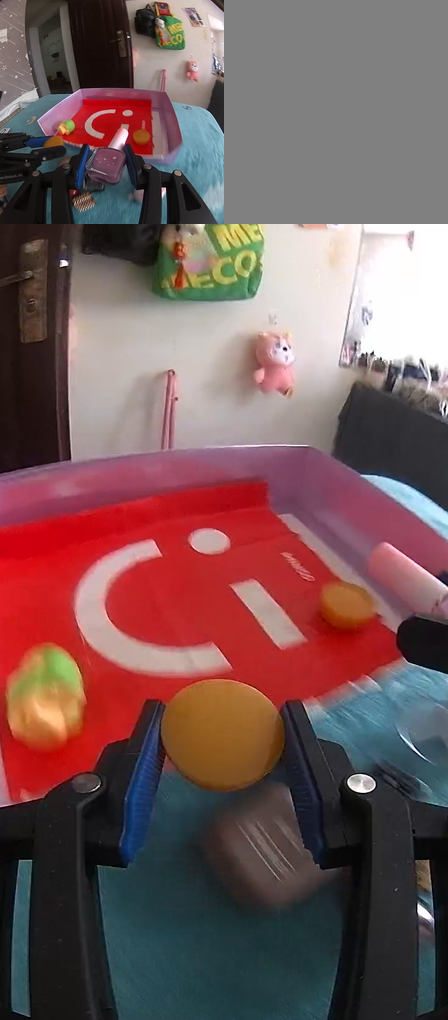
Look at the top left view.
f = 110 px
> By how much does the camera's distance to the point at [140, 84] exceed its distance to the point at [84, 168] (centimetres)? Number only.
117.5
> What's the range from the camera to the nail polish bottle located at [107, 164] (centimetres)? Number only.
9.2
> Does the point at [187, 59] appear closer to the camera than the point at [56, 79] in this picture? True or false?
True.
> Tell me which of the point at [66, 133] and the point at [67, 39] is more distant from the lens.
point at [67, 39]
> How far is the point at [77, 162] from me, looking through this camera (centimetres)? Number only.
7.9
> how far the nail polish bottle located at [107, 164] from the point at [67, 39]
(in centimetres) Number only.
166.0
